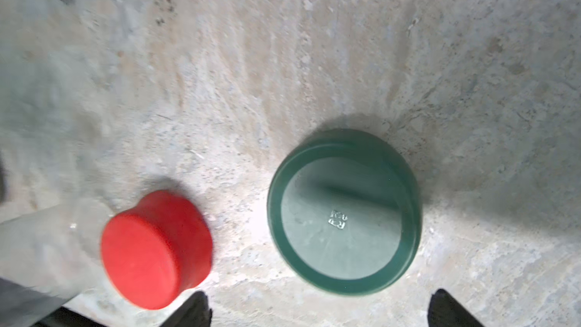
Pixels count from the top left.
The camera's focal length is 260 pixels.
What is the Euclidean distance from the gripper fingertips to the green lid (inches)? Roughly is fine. 2 inches.
